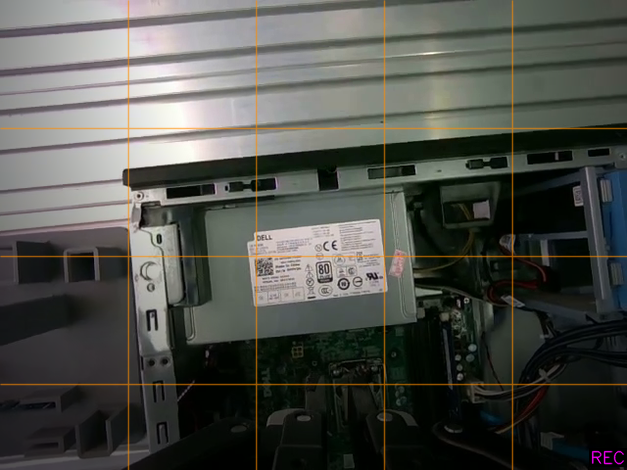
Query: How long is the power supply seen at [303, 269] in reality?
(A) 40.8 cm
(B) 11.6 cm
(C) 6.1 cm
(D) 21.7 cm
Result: (B)
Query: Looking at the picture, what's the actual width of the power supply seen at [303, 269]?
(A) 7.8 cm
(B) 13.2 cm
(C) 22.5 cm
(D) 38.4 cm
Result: (A)
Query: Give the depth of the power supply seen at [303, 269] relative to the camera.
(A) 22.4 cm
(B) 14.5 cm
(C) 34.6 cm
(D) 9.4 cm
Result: (A)
